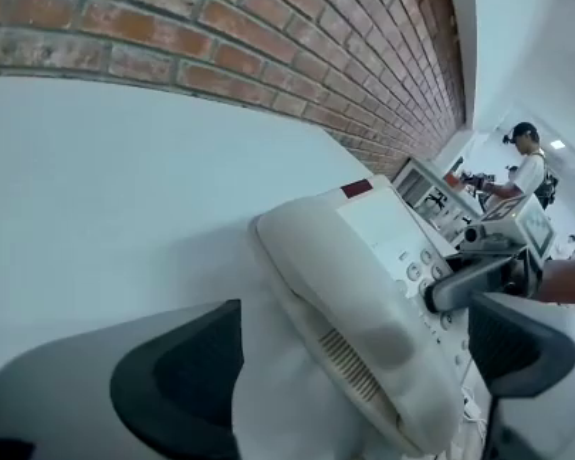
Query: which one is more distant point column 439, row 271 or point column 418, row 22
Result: Point column 418, row 22
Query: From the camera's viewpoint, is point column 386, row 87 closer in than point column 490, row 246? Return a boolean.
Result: False
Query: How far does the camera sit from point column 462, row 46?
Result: Approximately 546 millimetres
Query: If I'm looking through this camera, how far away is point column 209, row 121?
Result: Approximately 374 millimetres
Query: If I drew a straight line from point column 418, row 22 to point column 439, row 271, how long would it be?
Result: Approximately 836 millimetres
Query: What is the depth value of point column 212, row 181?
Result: Approximately 297 millimetres
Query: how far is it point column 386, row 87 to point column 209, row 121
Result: Approximately 687 millimetres
